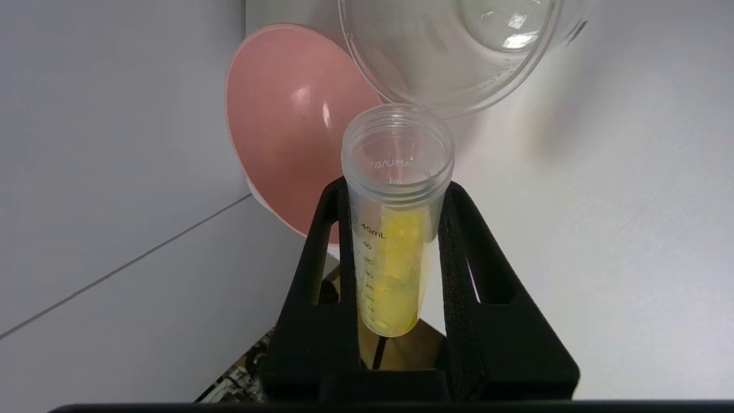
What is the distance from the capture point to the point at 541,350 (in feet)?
0.22

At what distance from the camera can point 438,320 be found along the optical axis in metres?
0.37

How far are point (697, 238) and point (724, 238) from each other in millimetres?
11

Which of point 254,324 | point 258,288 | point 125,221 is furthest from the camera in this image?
point 254,324

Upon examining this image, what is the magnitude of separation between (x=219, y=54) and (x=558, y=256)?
31.7 centimetres

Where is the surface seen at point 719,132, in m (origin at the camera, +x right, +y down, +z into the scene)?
(0.177, -0.036, 0.182)

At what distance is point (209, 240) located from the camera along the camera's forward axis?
17.29 inches

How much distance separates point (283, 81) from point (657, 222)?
26.2cm

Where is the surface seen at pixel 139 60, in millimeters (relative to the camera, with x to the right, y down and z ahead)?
(-161, -103, 263)

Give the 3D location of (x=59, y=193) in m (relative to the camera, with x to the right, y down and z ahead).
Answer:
(-0.219, -0.007, 0.264)

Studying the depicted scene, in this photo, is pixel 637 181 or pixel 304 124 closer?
pixel 637 181

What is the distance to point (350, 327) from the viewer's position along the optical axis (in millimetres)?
74

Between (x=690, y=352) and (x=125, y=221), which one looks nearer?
(x=690, y=352)

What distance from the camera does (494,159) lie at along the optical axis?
10.16 inches

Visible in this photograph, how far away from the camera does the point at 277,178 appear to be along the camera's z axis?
30.3cm

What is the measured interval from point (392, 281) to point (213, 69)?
0.904 feet

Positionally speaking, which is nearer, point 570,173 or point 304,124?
point 570,173

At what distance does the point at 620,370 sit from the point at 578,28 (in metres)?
0.24

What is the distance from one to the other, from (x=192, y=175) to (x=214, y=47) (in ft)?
0.41

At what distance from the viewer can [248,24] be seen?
0.32 meters

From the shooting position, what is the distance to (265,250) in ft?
1.87

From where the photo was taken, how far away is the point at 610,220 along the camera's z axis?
231 millimetres

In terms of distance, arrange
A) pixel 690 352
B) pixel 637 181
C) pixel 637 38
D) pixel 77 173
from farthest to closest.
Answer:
1. pixel 77 173
2. pixel 690 352
3. pixel 637 181
4. pixel 637 38
